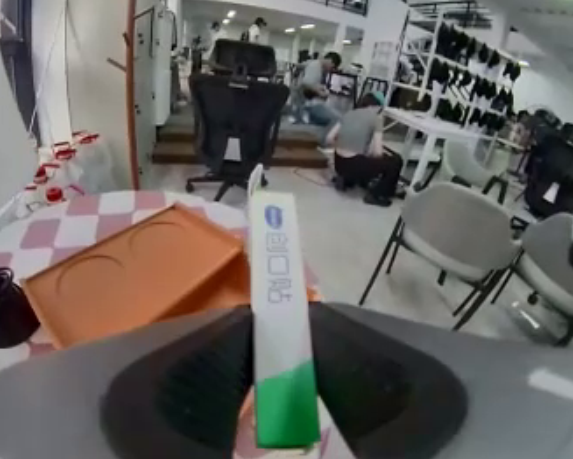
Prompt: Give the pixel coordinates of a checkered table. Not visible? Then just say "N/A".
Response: <63, 233>

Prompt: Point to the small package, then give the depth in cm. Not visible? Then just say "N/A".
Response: <279, 330>, 11.0cm

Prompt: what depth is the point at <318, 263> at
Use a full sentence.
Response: Along the camera's viewing axis, the point at <318, 263> is 157.7cm out.

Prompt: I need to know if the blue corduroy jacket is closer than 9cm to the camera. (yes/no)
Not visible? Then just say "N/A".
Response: N/A

